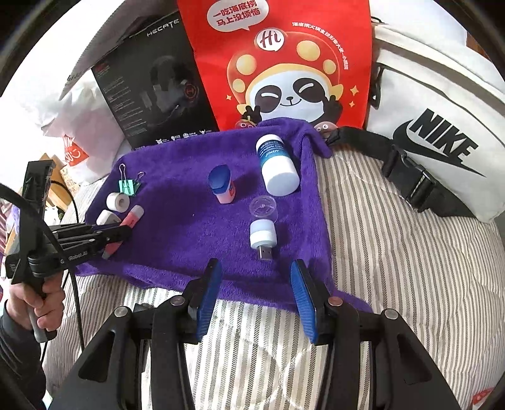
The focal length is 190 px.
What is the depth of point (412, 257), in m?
0.144
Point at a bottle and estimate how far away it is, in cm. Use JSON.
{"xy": [281, 178], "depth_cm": 18.8}
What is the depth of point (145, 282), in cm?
16.3
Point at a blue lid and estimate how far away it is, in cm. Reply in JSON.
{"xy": [220, 175], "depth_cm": 19.9}
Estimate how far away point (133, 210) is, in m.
0.223
